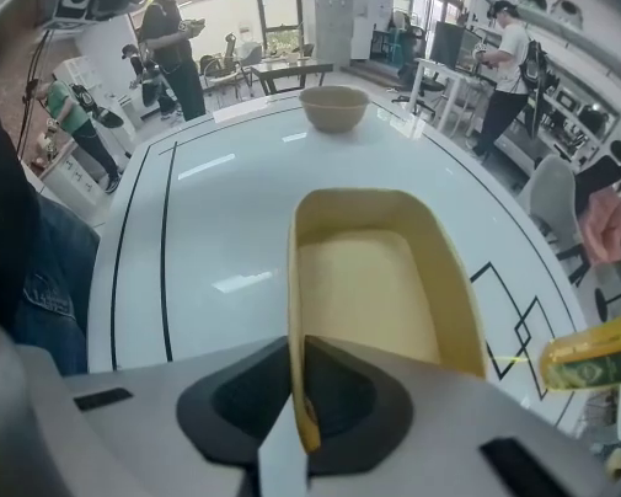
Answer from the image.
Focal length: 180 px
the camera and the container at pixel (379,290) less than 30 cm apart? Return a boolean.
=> true
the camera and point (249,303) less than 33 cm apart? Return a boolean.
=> true
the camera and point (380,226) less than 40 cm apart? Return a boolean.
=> true
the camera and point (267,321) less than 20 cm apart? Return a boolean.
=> true
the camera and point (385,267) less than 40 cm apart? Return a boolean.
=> true
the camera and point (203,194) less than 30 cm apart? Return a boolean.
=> true
